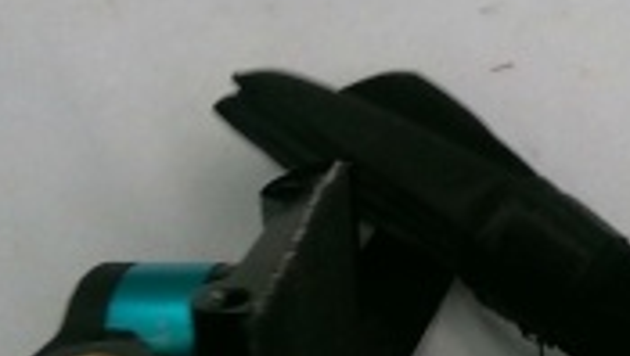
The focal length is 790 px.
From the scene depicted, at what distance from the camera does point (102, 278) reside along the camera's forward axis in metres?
0.08

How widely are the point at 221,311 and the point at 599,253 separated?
0.05 meters

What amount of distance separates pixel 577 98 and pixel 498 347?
0.05 m

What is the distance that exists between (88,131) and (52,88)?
0.036ft

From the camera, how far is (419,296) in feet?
0.38

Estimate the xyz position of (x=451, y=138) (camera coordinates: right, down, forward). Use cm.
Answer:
(1.9, -0.5, 10.5)

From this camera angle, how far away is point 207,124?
0.445 feet

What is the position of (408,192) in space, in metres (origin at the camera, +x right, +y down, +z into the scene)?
(0.011, 0.002, 0.093)

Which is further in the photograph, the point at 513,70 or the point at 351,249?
the point at 513,70

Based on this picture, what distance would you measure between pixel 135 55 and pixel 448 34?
55 mm

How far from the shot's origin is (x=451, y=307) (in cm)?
11.7

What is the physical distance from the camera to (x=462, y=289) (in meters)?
0.12

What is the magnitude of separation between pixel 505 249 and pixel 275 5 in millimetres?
72

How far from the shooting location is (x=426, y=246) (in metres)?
0.10

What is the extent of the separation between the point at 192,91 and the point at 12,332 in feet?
0.15

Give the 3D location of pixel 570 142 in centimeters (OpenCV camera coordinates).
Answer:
(4.5, -0.6, 13.3)

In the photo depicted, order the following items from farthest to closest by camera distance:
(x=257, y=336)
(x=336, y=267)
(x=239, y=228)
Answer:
(x=239, y=228) → (x=336, y=267) → (x=257, y=336)

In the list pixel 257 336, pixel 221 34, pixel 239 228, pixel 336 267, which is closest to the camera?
pixel 257 336

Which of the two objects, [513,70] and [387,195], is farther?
[513,70]

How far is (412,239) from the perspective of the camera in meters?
0.10

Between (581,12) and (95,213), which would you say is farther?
(581,12)

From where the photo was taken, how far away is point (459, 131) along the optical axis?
0.11 m

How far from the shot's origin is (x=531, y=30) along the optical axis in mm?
148
